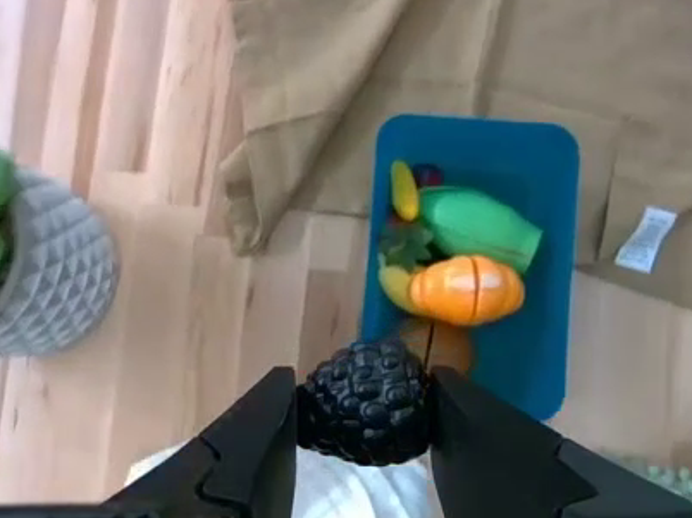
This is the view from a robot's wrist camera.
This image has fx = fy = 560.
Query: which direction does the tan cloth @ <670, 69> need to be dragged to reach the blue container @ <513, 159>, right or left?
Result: Left.
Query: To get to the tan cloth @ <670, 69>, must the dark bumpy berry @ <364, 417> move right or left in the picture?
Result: Right.
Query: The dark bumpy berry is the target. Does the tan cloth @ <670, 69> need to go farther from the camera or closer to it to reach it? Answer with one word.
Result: Closer.
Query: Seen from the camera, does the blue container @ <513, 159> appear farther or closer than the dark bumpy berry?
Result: Farther.
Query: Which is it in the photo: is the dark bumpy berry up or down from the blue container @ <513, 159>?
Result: Down.
